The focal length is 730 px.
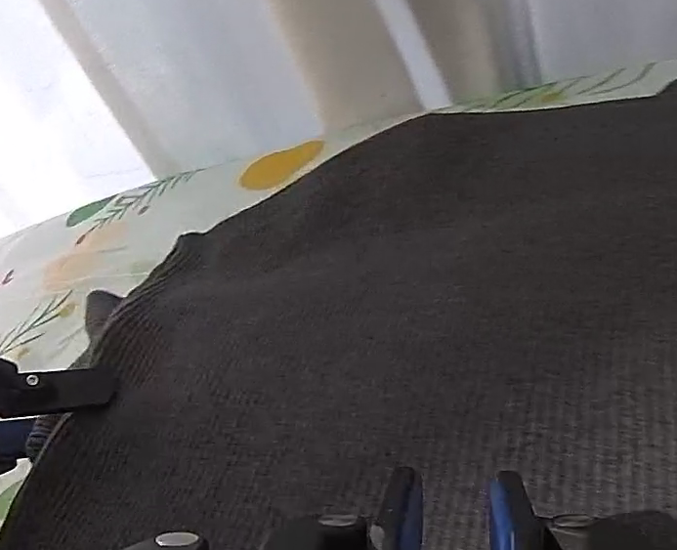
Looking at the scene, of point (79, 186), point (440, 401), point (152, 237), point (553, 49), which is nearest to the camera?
point (440, 401)

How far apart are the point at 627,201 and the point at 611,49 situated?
7.71 inches

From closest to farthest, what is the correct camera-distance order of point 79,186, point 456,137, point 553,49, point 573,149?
point 573,149, point 456,137, point 553,49, point 79,186

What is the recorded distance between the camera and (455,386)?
0.222 metres

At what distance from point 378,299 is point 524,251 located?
5.7 centimetres

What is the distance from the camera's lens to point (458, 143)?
1.157 feet

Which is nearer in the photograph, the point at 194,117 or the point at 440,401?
the point at 440,401

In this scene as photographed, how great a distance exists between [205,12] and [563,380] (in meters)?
0.374

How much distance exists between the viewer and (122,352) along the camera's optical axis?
317mm

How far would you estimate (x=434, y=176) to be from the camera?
1.113 feet

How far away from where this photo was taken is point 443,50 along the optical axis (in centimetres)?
45.1

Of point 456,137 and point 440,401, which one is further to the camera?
point 456,137

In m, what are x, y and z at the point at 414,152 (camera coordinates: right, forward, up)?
(0.037, 0.359, 0.061)

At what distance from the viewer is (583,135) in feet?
1.038

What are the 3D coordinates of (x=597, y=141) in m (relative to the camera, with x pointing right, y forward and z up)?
(0.114, 0.308, 0.061)

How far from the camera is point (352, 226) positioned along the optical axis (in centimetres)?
33.7

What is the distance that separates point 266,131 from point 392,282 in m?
0.272

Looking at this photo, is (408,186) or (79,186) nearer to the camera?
(408,186)

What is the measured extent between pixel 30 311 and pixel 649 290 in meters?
0.431

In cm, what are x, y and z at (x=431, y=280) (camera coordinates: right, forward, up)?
(3.4, 27.1, -0.2)

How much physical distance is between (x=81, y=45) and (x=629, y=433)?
1.620ft

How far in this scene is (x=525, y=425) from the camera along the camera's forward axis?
0.198m

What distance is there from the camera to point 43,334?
46.2 centimetres
